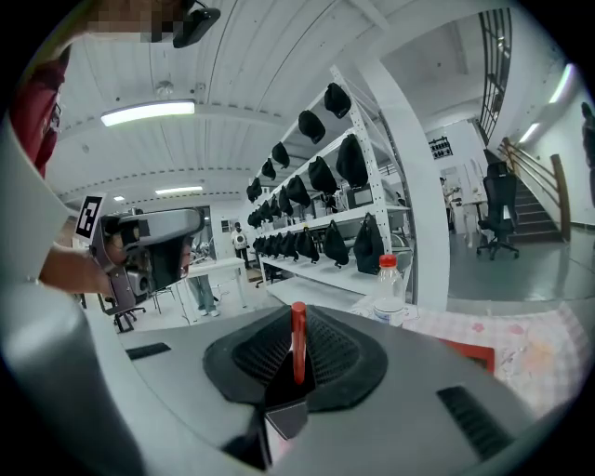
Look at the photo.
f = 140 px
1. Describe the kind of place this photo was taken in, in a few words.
A large indoor workshop or lab
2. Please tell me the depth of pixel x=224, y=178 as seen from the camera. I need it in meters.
3.6 m
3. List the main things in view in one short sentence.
There are shelves of black items, a slim red object in the gripper, a bottle with a red cap, a checked cloth, an office chair and a staircase.
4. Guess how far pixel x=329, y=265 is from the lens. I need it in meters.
1.2 m
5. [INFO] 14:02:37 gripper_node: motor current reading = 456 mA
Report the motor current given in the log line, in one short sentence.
The motor current is 456 mA.
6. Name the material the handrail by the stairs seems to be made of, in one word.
Wood
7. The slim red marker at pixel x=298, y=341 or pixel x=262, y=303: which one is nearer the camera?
the slim red marker at pixel x=298, y=341
